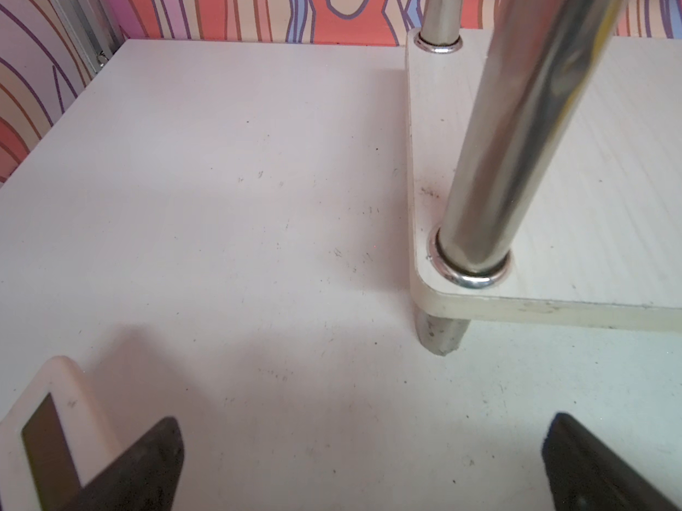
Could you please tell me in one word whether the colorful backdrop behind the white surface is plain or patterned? Patterned
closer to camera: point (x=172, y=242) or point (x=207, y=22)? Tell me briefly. I'd say point (x=172, y=242).
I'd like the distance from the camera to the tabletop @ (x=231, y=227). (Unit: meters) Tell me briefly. 0.233m.
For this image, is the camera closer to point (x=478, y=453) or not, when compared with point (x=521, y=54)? no
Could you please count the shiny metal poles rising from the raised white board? Two poles
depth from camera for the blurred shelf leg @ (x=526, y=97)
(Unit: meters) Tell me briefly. About 0.079m from the camera.
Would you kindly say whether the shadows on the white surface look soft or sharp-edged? Soft and diffuse
